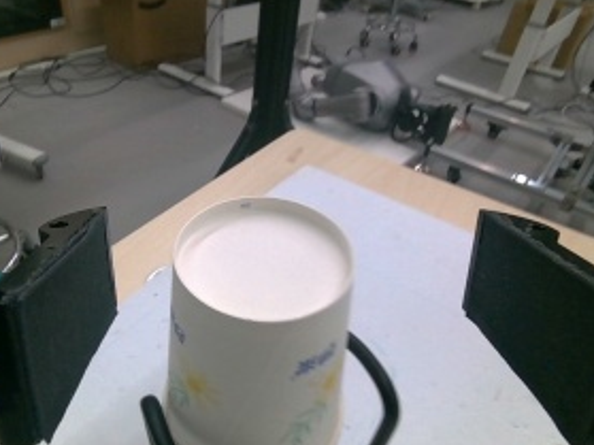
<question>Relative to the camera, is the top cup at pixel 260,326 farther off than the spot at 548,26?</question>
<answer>nope</answer>
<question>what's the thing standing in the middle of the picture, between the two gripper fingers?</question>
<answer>it's an upside-down paper cup with a floral pattern on it.</answer>
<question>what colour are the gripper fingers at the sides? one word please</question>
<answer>black</answer>
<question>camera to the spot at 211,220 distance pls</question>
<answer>Approximately 15 cm.</answer>
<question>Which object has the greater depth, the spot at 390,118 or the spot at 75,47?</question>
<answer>That's the spot at 75,47.</answer>
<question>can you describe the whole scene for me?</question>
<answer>a gripper is open around an upside-down paper cup with flowers on it, which sits on a white sheet on a wooden table. a black curved wire-like thing pokes out around the bottom of the cup. behind the table there's a grey floor with cables, a cardboard box, metal frames and some blurry equipment.</answer>
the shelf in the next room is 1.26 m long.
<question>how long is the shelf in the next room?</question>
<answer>1.26 m</answer>
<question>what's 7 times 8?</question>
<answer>it's 56</answer>
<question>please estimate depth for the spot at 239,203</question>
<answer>It's about 16 cm away.</answer>
